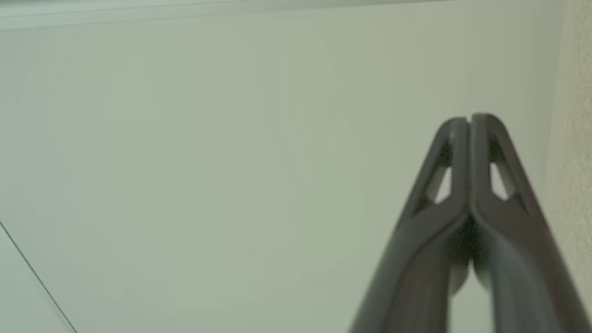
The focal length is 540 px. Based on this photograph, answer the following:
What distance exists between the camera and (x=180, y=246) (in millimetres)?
1105

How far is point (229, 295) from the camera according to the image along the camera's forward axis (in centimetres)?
118.2

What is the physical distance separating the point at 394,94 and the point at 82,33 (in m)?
0.450

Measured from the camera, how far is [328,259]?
1.096m

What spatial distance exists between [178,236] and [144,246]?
0.225 feet

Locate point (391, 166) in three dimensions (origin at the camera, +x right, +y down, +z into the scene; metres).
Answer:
(0.163, 0.003, 0.938)

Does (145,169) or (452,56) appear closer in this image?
(452,56)

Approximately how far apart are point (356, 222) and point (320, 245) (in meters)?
0.089

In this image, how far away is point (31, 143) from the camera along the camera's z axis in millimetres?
980

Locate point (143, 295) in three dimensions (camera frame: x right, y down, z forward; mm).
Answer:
(-277, 243, 1203)

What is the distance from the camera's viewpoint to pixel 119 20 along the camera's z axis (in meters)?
0.822

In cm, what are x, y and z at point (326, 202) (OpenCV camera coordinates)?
(5.7, 6.5, 100.4)

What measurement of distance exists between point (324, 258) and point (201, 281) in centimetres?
24.0

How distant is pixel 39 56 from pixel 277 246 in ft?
1.626

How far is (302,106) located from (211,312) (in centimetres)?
53.8

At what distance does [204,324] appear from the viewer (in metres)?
1.246

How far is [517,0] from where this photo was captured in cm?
71.2

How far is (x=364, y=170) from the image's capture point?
0.951 metres

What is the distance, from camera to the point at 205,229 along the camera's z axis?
3.508ft
